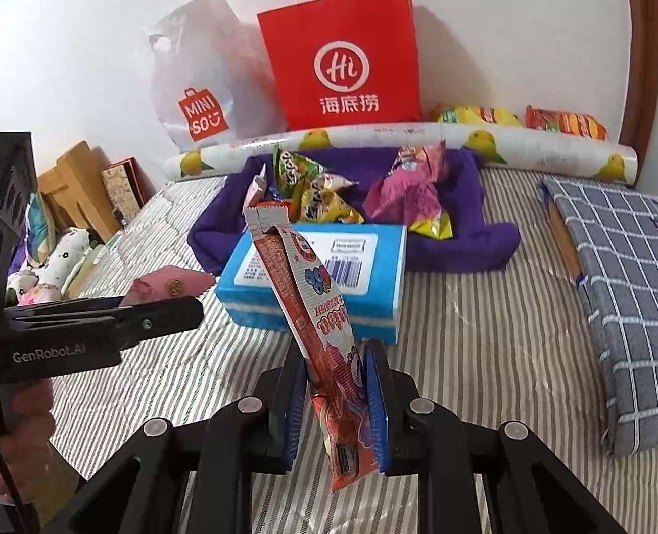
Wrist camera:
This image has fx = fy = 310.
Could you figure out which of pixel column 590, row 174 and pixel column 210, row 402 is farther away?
Given pixel column 590, row 174 and pixel column 210, row 402, the farther one from the lens is pixel column 590, row 174.
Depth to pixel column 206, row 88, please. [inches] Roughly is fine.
From the look of it, pixel column 206, row 88 is 17in from the camera.
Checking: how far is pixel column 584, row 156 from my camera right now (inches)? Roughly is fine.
The picture puts pixel column 584, row 156 at a depth of 13in.
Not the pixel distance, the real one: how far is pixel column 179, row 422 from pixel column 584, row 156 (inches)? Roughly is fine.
The vector from pixel column 179, row 422 to pixel column 584, row 156 has a length of 24in.
